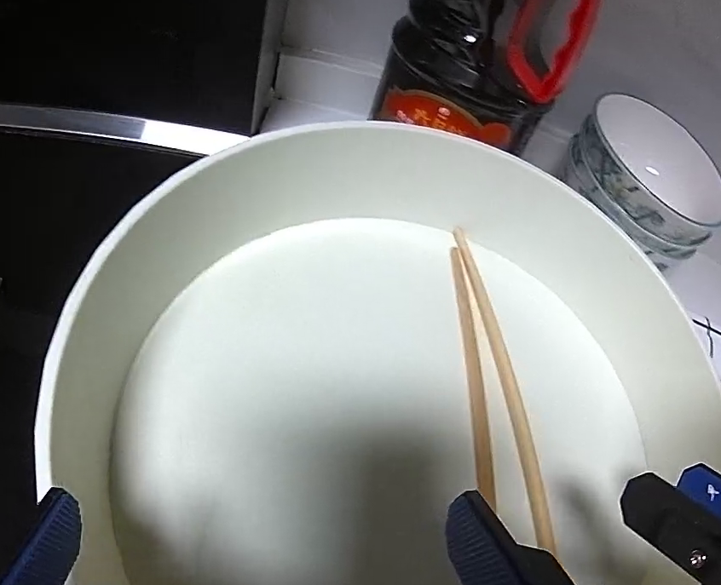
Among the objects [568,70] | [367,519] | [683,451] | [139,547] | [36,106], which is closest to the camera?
[139,547]

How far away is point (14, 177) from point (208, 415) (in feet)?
0.706

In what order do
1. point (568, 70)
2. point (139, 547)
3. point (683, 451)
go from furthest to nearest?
point (568, 70), point (683, 451), point (139, 547)

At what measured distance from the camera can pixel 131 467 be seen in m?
0.174

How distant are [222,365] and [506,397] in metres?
0.133

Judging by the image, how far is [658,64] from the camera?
32.0 cm

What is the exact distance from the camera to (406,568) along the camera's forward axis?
183 millimetres

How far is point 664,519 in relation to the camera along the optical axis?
128 mm

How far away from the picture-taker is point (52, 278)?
23.9cm

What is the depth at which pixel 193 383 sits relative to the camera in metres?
0.202

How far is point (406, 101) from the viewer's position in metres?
0.277

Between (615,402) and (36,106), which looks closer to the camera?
(615,402)

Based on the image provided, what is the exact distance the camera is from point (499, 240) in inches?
11.30

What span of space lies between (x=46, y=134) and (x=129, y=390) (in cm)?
22.3

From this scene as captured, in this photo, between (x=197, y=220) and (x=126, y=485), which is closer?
(x=126, y=485)

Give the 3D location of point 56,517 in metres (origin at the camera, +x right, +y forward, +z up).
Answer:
(-0.057, 0.081, -0.043)

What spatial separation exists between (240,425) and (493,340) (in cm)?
13.2

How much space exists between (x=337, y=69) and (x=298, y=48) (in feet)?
0.108

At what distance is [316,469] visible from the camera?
19.6 centimetres

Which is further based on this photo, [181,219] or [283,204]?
[283,204]

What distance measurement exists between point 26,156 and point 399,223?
243 millimetres

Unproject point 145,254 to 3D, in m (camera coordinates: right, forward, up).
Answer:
(-0.080, 0.186, 0.016)

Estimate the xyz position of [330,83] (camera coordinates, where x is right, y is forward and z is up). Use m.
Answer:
(-0.017, 0.362, 0.154)
